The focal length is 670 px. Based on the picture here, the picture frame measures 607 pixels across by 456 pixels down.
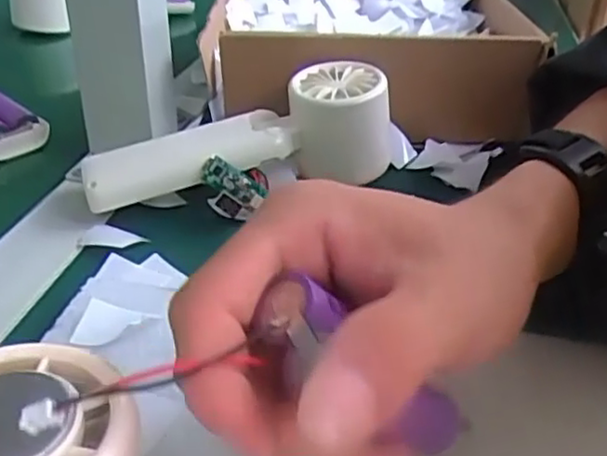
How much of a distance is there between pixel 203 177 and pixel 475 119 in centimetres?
18.8

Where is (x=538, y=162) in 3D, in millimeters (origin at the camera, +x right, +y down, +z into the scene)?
(89, -25, 245)

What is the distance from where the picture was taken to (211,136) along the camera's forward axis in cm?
36.3

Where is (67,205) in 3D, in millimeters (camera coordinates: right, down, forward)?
(-122, -12, 363)

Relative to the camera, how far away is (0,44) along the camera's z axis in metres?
0.63

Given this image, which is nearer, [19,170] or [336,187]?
[336,187]

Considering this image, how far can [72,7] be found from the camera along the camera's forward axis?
0.37 meters

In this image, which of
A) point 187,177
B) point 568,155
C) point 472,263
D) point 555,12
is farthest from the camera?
point 555,12

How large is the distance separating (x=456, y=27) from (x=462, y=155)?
0.15 metres

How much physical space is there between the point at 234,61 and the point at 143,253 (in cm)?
13.1

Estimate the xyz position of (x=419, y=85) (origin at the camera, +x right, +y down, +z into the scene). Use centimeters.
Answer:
(7.1, -8.8, 40.2)

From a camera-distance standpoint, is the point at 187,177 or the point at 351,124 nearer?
the point at 187,177

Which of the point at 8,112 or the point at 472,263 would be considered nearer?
the point at 472,263

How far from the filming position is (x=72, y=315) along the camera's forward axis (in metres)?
0.27

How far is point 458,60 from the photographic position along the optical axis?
0.39 m

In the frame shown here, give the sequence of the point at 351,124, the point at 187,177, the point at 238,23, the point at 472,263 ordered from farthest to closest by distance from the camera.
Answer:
1. the point at 238,23
2. the point at 351,124
3. the point at 187,177
4. the point at 472,263

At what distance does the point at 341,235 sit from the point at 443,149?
0.26 m

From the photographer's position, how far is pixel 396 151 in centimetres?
42.0

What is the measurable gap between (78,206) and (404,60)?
198mm

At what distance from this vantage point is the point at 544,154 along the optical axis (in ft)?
0.81

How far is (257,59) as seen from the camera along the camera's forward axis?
390 mm

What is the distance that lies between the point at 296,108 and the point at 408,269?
210mm

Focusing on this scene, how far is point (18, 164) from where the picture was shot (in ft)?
1.38
